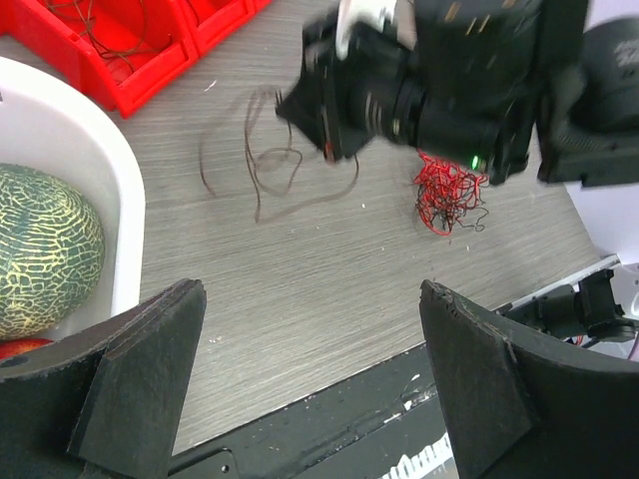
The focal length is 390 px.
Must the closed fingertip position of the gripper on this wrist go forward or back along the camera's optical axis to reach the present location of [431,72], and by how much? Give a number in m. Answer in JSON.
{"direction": "forward", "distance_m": 0.044}

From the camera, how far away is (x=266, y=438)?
36.6 centimetres

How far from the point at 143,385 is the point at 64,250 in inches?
7.61

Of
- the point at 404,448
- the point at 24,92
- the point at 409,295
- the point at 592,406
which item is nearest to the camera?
the point at 592,406

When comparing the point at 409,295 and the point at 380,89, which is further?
the point at 409,295

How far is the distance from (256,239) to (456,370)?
338 millimetres

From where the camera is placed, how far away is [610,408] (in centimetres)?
5.4

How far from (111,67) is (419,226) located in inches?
16.56

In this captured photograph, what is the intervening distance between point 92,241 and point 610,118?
315 millimetres

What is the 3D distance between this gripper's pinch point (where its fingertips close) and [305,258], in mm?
300

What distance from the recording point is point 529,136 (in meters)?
0.219

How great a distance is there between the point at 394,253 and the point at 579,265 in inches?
16.79

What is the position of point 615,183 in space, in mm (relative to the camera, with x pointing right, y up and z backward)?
(157, 31, -206)

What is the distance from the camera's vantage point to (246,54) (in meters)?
0.509

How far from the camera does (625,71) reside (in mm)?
190

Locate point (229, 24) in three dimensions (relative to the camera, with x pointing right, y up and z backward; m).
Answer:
(-0.110, 0.262, -0.469)

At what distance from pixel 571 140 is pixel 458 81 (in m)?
0.066

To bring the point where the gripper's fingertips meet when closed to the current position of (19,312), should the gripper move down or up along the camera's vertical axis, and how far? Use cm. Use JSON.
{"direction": "down", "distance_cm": 2.5}

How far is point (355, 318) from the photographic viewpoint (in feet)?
1.490

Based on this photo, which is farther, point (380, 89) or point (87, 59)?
point (87, 59)

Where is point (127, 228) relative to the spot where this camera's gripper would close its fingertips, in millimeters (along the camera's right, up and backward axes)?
(-114, 26, -87)

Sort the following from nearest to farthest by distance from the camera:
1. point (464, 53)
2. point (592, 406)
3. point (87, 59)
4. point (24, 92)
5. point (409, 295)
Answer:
point (592, 406) < point (464, 53) < point (24, 92) < point (87, 59) < point (409, 295)

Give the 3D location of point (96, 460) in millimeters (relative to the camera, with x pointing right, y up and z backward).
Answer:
(-44, -43, -76)

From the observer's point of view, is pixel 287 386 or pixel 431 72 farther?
pixel 287 386

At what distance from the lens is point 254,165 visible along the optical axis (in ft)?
1.505

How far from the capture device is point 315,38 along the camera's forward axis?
0.247 meters

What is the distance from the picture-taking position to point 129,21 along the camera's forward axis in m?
0.430
